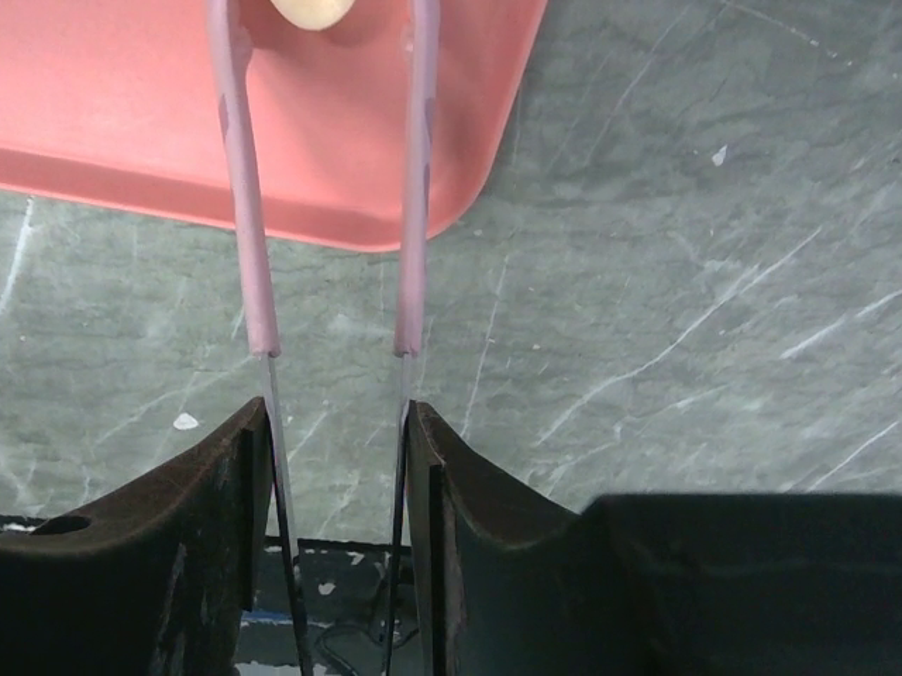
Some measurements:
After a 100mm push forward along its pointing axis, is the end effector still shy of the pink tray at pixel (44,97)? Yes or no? no
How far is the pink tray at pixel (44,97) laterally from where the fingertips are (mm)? left by 88mm
